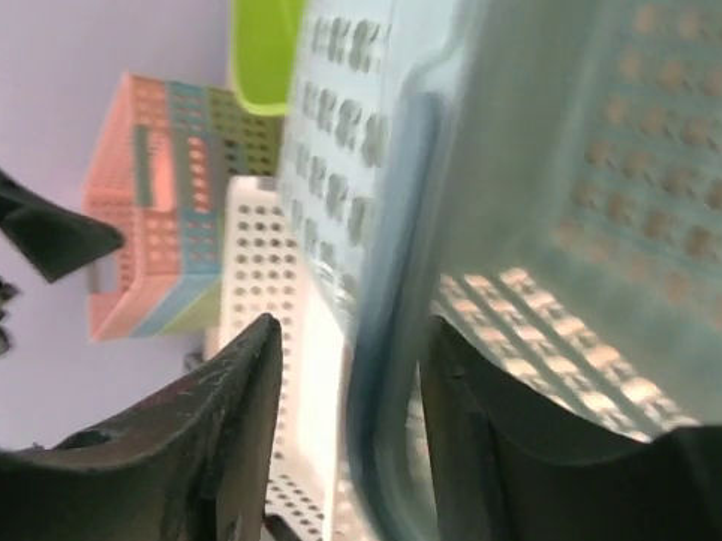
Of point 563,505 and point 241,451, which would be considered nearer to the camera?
point 563,505

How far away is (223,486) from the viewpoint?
0.081 m

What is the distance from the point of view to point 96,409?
868mm

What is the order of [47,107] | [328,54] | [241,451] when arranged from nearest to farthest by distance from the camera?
[241,451]
[328,54]
[47,107]

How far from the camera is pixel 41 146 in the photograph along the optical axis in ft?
2.401

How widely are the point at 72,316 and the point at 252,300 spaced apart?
1.321 feet

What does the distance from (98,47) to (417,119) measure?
0.756 m

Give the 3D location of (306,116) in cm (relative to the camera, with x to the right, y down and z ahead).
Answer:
(-2.1, -5.9, 22.1)

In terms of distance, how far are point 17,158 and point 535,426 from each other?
2.628ft

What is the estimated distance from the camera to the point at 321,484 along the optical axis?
0.542m

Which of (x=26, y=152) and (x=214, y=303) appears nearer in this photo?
(x=214, y=303)

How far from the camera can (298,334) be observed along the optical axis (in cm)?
57.9

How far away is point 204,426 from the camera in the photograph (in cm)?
8.2

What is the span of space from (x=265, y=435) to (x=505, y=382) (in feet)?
0.160

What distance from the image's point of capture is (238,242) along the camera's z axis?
0.530 meters

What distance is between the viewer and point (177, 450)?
0.229ft

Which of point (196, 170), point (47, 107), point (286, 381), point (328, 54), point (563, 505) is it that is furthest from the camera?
point (47, 107)

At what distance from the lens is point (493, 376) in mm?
101

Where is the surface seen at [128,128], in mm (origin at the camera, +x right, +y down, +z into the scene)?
(-227, -139, 566)

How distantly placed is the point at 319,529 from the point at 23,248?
30.8cm

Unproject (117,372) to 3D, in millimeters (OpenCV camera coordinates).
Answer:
(-357, 149, 868)

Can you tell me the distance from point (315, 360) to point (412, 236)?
0.464m
